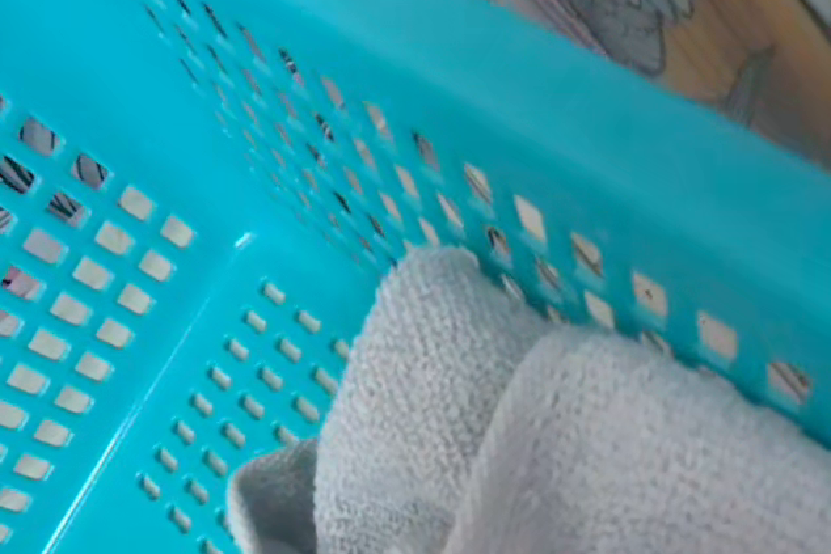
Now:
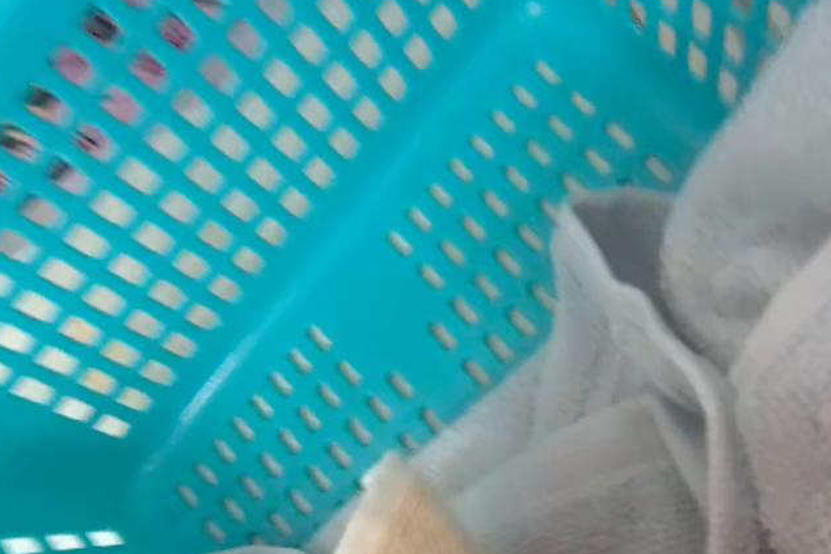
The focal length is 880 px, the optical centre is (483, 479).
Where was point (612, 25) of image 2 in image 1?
[322, 245]
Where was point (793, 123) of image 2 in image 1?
[367, 405]
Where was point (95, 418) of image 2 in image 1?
out of view
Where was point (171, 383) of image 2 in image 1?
out of view
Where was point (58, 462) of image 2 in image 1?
out of view
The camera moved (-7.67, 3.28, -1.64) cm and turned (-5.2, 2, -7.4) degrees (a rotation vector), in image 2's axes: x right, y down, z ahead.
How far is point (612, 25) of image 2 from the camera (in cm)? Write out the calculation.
Same point in image 1: (322, 245)
Lens distortion: small, but non-square pixels can throw off triangulation
Depth by eye ≈ 24.2 cm
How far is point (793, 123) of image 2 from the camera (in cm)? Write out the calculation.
Same point in image 1: (367, 405)
Lens distortion: small, but non-square pixels can throw off triangulation
Depth by eye ≈ 15.7 cm
